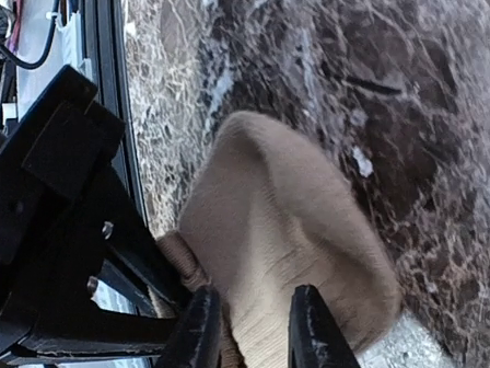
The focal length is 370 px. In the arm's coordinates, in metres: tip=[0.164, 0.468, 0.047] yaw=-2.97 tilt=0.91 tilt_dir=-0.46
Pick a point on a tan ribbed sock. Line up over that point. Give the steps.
Tan ribbed sock: pixel (272, 222)
Where the gripper would land: (342, 269)
Gap right in the image ≈ -0.026 m
Gap up in the image ≈ 0.010 m
Image right, in the arm's axes = (cos(yaw), sin(yaw)) = (cos(-2.97), sin(-2.97)) = (-0.985, -0.171)
Image up, in the arm's axes = (-sin(yaw), cos(yaw)) = (0.171, -0.985)
Move = gap right * image right + gap up * image up = -0.026 * (-0.985, -0.171) + 0.010 * (0.171, -0.985) = (0.027, -0.005) m
Target = tip + move = (0.164, 0.468) + (0.027, -0.005) = (0.191, 0.463) m
Distance to move = sqrt(0.027^2 + (-0.005)^2) = 0.027 m
Lined up to begin with (within 0.02 m)? 0.027 >= 0.02, so no
